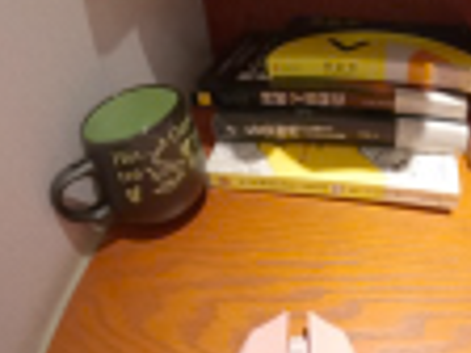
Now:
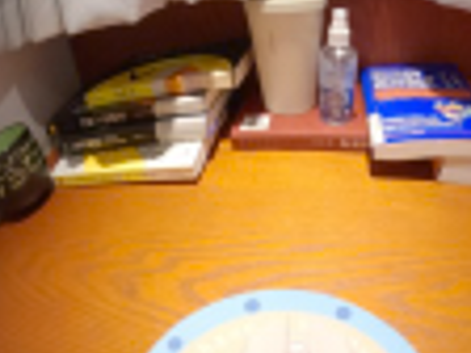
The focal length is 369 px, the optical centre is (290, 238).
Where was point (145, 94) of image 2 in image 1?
[373, 76]
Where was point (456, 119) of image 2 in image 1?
out of view
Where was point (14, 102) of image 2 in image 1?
[134, 52]
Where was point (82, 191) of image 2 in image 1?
[263, 200]
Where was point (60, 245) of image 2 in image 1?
[261, 295]
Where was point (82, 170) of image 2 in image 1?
[266, 169]
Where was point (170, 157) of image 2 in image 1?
[419, 173]
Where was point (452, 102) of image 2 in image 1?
out of view
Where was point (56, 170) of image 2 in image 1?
[215, 163]
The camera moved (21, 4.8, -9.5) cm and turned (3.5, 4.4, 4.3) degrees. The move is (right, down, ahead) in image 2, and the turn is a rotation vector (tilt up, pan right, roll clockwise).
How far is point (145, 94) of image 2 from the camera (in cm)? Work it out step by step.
Match in image 1: (373, 76)
Lens distortion: too large to triangulate
Depth ≈ 38.9 cm
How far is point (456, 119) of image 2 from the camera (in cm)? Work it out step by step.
Match in image 1: out of view, so can't triangulate
Depth ≈ 35.8 cm
